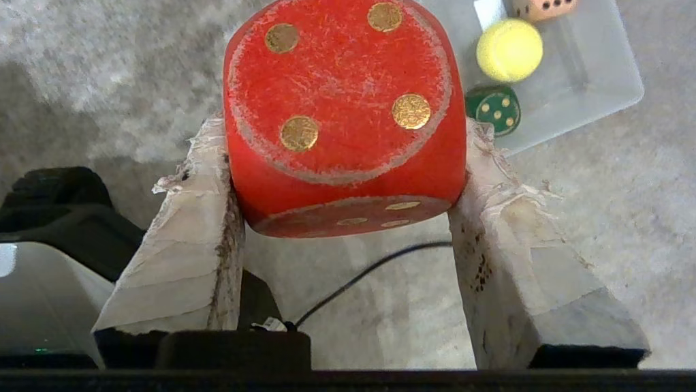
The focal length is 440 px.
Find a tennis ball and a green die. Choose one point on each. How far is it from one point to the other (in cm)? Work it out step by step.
Tennis ball: at (509, 43), depth ≈ 43.5 cm
Green die: at (491, 101), depth ≈ 45.5 cm
Difference across the image ≈ 5.7 cm
Depth difference = 45.5 − 43.5 = 2.0 cm
Distance = √(difference across the image² + depth difference²) = √(5.7² + 2.0²) = 6.0 cm
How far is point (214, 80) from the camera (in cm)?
52.6
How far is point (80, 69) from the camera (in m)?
0.535
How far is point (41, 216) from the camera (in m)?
0.357
